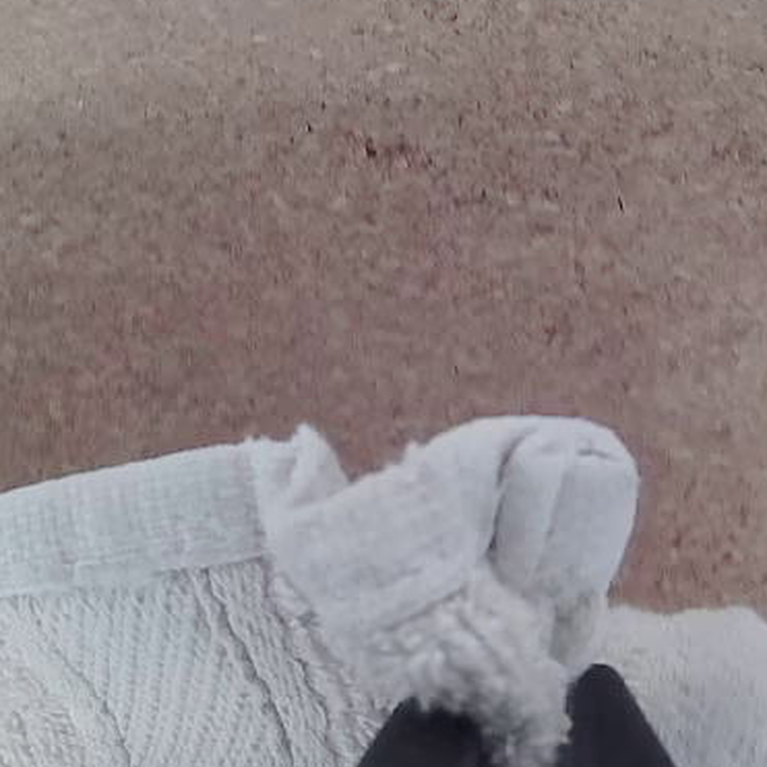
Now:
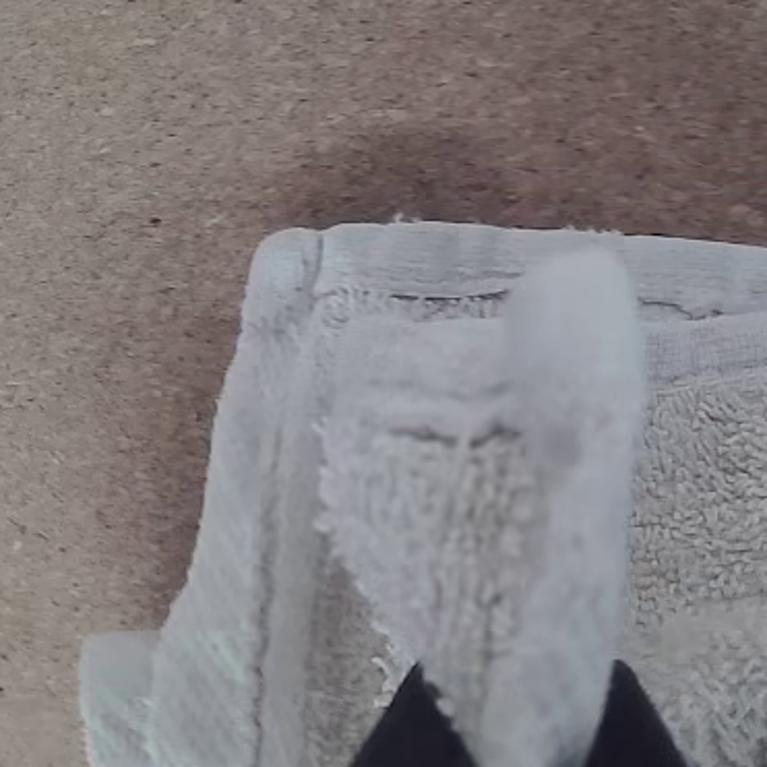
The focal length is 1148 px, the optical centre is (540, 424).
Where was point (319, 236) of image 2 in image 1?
out of view
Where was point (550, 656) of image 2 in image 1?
moved
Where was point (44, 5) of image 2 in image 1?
out of view
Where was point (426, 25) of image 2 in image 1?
out of view
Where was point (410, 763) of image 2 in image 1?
on the gripper
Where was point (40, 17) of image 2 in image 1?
out of view
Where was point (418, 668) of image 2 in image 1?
on the gripper
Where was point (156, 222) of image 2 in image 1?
out of view
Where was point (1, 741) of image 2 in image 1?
out of view
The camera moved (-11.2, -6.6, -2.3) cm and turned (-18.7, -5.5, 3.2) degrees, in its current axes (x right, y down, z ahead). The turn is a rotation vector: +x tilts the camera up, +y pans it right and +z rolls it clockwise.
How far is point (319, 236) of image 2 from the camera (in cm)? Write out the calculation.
Same point in image 1: out of view, so can't triangulate
Estimated depth ≈ 14.5 cm
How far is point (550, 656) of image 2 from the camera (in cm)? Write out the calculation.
Same point in image 1: it moved, so can't triangulate
Estimated depth ≈ 9.0 cm
